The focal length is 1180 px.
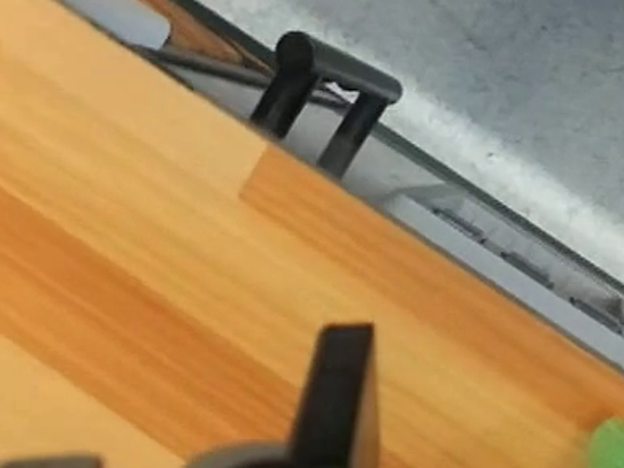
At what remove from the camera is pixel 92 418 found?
0.305m

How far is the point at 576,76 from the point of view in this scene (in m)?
0.851

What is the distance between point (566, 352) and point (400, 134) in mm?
616

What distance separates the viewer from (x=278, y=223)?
29.2 cm

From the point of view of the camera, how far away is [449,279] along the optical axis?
28.2 cm

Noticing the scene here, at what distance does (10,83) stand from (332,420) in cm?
20.2

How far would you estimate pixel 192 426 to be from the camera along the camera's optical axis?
29.9cm

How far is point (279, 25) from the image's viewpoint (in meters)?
0.901

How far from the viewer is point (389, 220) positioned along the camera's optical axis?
286 millimetres

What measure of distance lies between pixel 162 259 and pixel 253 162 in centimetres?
3.3

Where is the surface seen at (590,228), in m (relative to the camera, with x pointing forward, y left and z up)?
(0.849, -0.204, 0.004)

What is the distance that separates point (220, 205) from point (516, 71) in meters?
0.602

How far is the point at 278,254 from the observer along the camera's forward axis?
29.2 centimetres

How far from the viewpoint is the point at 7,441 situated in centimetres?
31.1

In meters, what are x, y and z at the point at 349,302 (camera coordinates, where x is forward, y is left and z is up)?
(0.288, -0.009, -0.017)

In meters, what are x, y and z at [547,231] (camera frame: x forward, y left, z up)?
(0.858, -0.174, 0.002)
